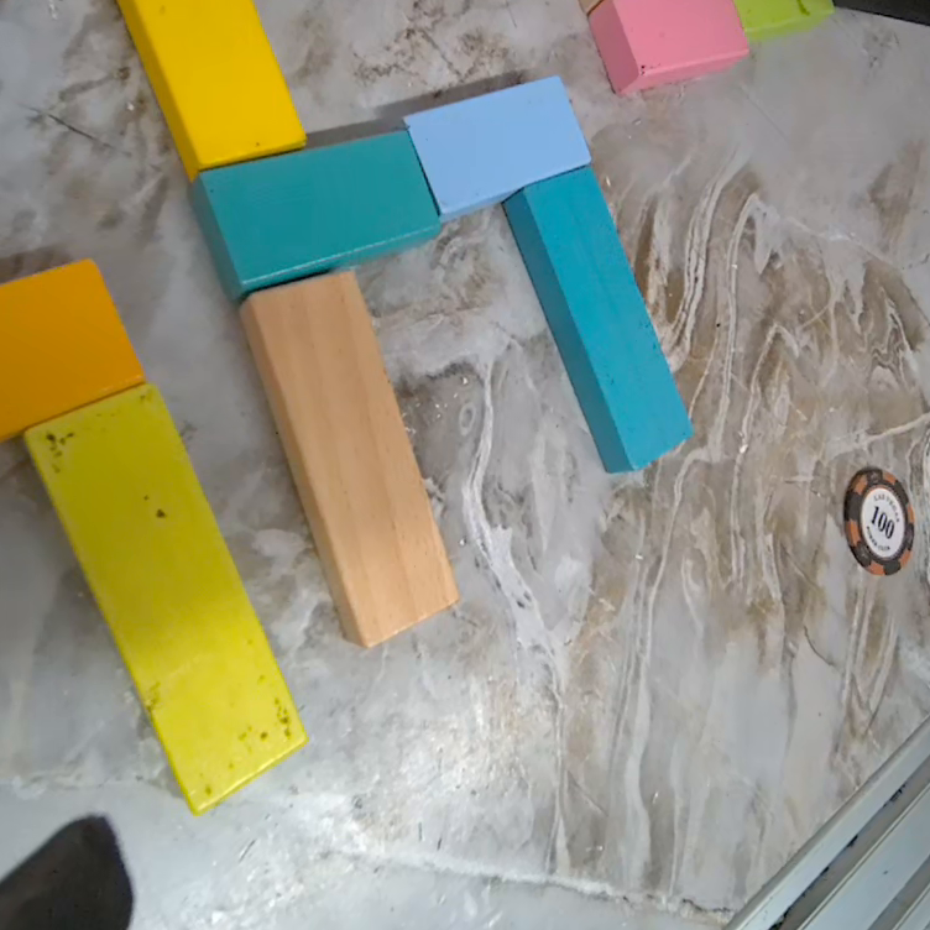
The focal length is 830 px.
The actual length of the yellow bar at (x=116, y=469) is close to eighty-eight millimetres.
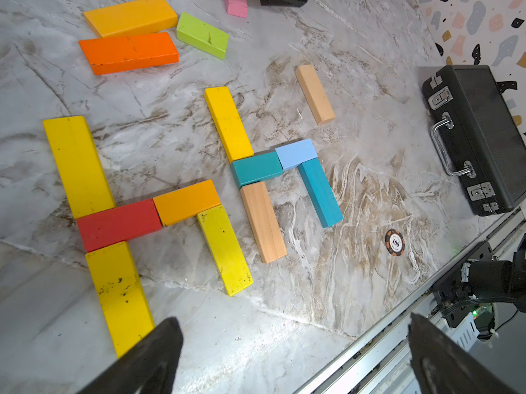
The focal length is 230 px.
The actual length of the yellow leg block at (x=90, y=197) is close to ninety millimetres.
